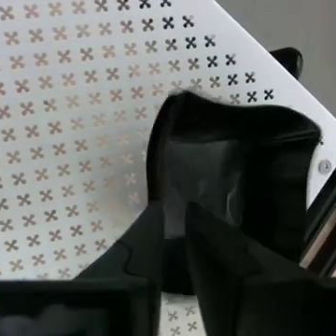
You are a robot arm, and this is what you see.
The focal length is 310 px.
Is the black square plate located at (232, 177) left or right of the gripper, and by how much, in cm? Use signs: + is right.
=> +3.6
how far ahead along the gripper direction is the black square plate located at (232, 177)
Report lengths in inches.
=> 2.6
